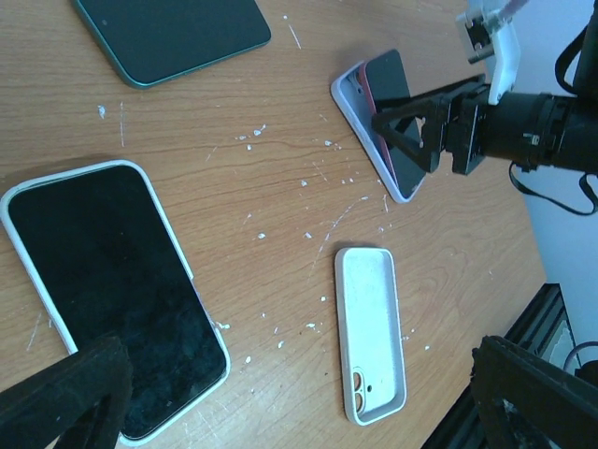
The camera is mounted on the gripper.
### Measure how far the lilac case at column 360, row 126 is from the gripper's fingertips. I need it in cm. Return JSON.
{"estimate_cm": 31.2}

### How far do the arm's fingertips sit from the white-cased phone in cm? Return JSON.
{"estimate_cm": 14.6}

